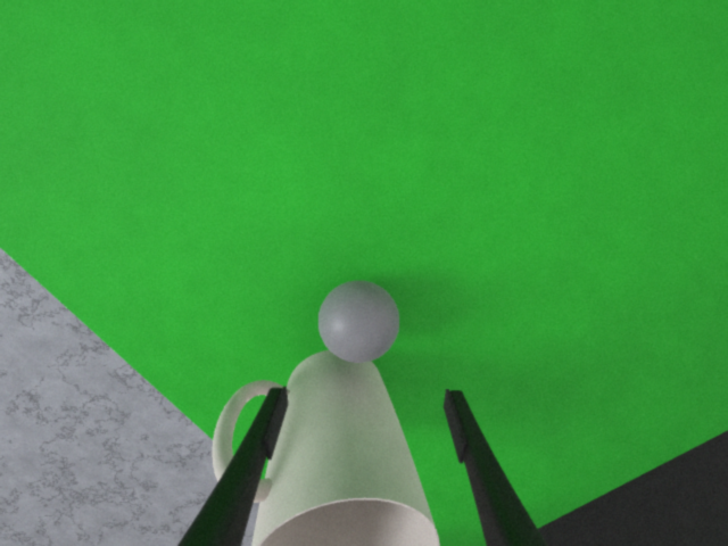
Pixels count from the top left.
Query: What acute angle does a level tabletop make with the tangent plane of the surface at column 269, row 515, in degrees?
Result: 89
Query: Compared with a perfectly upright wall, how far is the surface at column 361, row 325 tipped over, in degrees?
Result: 68
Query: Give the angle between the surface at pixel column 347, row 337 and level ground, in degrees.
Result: 22
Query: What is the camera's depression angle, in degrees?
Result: 69
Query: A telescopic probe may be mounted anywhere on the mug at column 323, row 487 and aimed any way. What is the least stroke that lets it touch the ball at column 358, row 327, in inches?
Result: 0.5
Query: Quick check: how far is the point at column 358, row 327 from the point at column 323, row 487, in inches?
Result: 3.2
